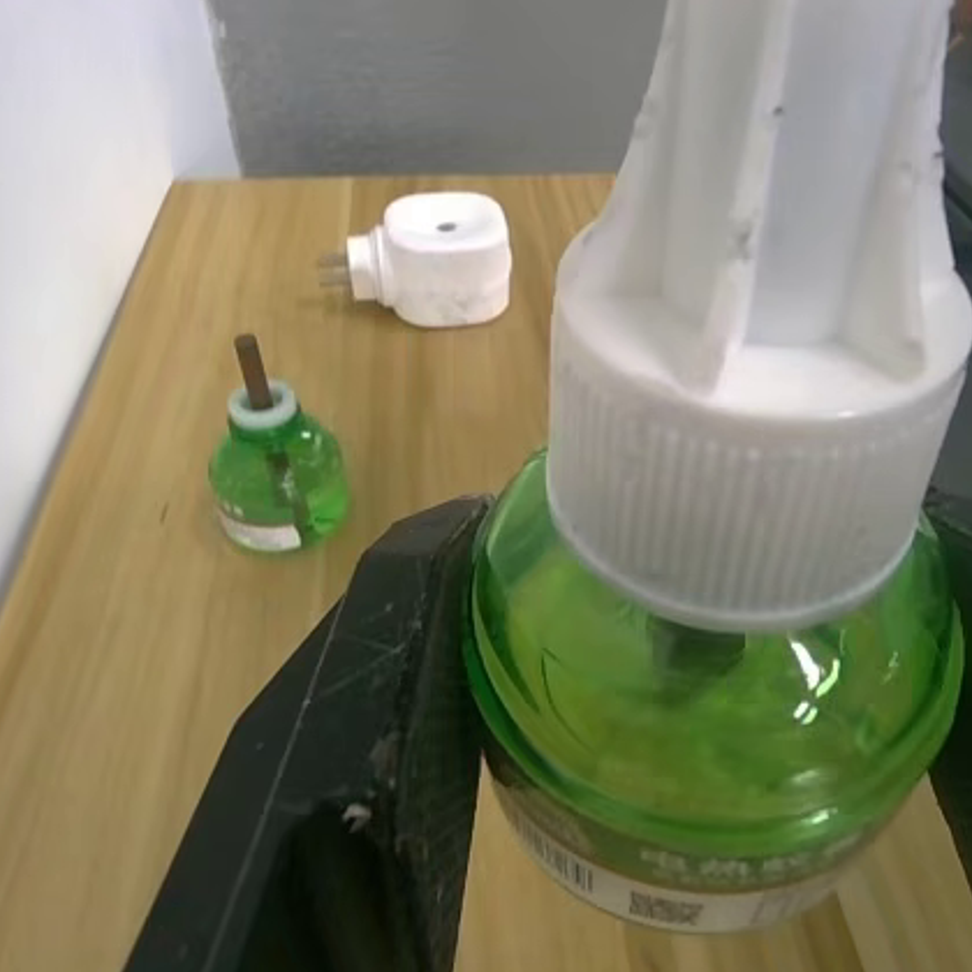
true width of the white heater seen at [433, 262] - 5.7 cm
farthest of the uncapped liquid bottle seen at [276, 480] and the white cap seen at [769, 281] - The uncapped liquid bottle
